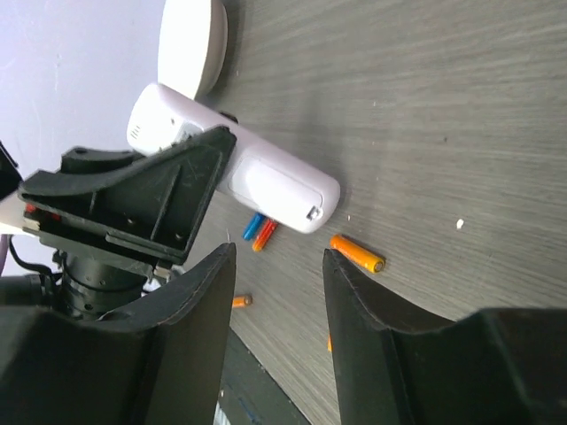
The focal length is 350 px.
Distance from camera to point (362, 174): does it exceed 40 cm?
A. No B. Yes
A

Is it point (304, 112) or point (149, 315) that's closer to the camera?
A. point (149, 315) B. point (304, 112)
A

Need depth of point (419, 195) from the camera.
A. 41.2 cm B. 19.6 cm
B

Measure how far point (419, 195) and point (437, 21) are from each other.
A. 9.5 cm B. 4.7 cm
A

